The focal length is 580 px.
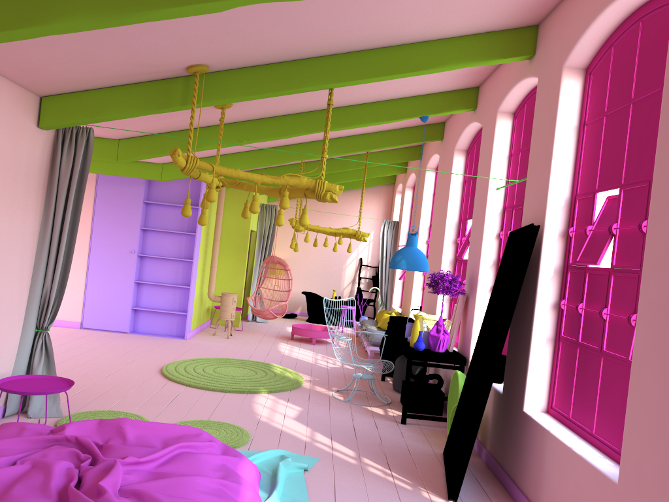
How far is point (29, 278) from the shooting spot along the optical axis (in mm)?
5476

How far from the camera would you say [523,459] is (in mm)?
4596

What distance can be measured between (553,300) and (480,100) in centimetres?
343

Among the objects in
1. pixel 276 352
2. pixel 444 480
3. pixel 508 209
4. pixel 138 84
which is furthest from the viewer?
pixel 276 352

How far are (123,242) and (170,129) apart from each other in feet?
11.8

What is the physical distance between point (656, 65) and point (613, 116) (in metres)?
0.54

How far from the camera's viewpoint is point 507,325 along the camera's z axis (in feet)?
14.5

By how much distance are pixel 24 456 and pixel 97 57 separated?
2980 millimetres

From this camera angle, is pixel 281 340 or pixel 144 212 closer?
pixel 144 212

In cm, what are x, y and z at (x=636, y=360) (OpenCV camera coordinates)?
(165, 56, 317)

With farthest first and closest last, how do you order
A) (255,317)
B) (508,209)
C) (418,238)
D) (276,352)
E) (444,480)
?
(255,317)
(418,238)
(276,352)
(508,209)
(444,480)

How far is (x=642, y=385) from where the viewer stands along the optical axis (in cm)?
308

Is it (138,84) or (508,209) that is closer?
(138,84)

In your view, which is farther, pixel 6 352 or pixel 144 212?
pixel 144 212

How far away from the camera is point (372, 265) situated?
618 inches

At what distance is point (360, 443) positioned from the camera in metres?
5.63

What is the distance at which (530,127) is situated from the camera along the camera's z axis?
5.96 meters

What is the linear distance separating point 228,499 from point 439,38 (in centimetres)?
425

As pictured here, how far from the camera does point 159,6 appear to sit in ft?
10.9

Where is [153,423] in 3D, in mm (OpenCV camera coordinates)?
(-1284, 1176, 4103)

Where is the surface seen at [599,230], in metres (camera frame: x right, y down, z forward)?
(1.90, -0.20, 4.16)

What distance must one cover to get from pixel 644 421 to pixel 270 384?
16.5 ft

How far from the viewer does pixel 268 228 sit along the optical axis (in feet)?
45.3
